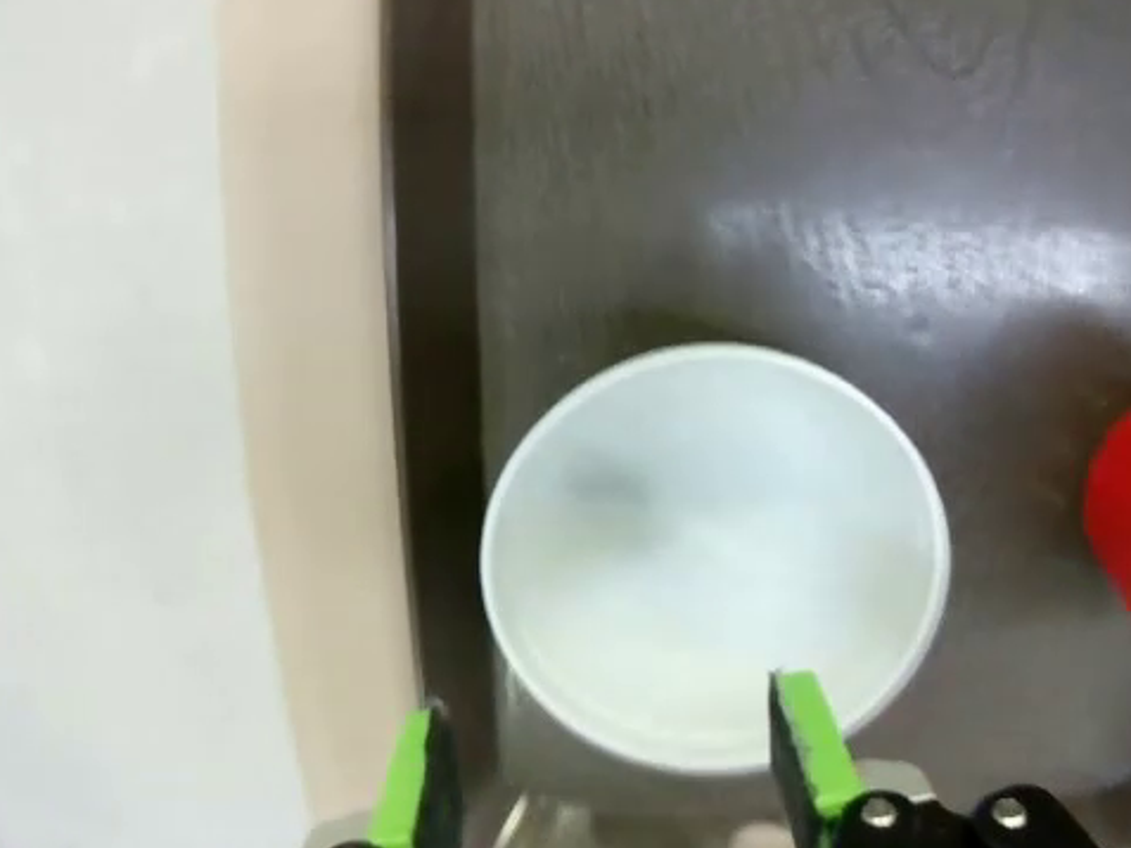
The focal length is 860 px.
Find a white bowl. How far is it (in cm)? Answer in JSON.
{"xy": [714, 519], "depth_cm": 24.3}
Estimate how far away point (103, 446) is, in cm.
27.0
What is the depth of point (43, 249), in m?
0.26
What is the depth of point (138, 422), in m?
0.27
